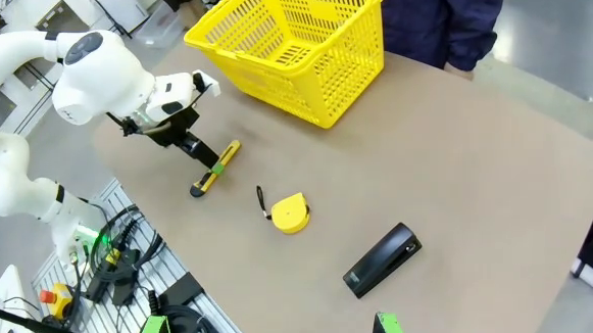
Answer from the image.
Input: Which side of the black stapler would you tap to send it toward the middle of the picture, right or left?
Output: right
Input: If someone named the wrong side of the black stapler for the tape measure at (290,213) from the camera's view, which side would the error say: left or right?
Output: right
